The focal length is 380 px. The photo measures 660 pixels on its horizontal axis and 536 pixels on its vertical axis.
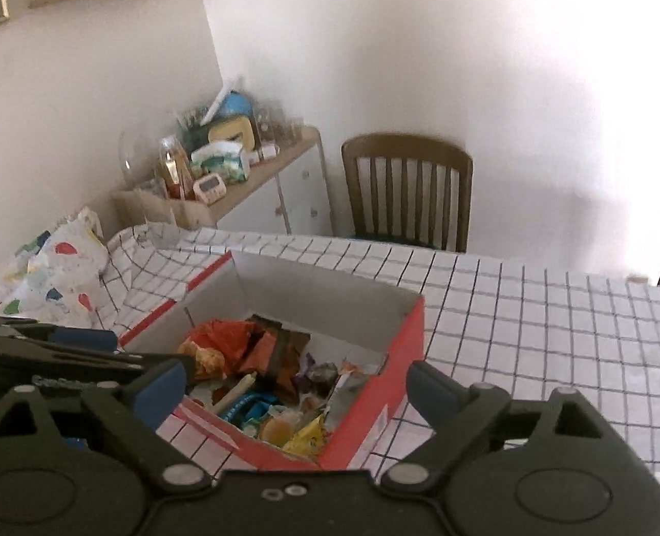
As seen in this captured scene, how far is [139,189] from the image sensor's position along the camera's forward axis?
28.34 inches

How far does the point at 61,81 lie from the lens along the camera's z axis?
0.675m

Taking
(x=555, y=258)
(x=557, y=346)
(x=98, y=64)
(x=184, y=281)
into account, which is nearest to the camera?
(x=557, y=346)

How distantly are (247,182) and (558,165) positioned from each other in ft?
2.965

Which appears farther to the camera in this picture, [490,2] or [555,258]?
[555,258]

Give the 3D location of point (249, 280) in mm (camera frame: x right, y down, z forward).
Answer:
(-110, 17, 515)

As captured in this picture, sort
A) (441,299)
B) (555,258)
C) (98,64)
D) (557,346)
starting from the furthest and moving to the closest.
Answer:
(555,258) → (98,64) → (441,299) → (557,346)

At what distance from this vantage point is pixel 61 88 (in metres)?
0.683

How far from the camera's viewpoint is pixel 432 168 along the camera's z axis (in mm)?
1083

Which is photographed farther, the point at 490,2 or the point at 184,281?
the point at 490,2

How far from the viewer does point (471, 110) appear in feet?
3.263

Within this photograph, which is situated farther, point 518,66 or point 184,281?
point 518,66

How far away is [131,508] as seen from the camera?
4.2 centimetres

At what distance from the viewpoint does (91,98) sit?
2.531 feet

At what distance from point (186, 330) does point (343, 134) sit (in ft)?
3.063

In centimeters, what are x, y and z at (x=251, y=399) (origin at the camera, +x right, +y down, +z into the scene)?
(-8.1, 13.8, 37.7)

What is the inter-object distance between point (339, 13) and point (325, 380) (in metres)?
1.047

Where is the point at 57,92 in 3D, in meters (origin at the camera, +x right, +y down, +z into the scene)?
(-0.648, -0.434, 0.677)

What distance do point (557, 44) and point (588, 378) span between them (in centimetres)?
89.9

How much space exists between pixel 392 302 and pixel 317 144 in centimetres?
93.6

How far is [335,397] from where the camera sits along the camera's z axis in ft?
1.127

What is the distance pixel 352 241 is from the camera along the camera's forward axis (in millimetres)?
671

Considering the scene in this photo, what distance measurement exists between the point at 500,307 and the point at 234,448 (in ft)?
1.241
